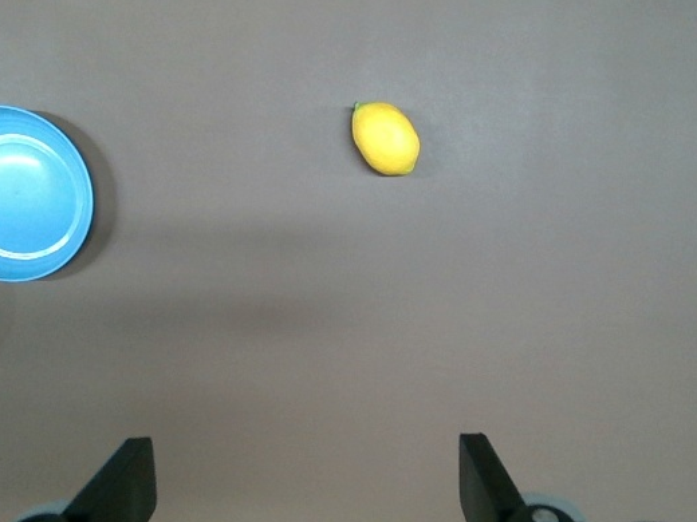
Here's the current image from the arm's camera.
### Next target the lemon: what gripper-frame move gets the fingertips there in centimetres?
right by 5.5 centimeters, then up by 14.2 centimeters, then forward by 38.4 centimeters

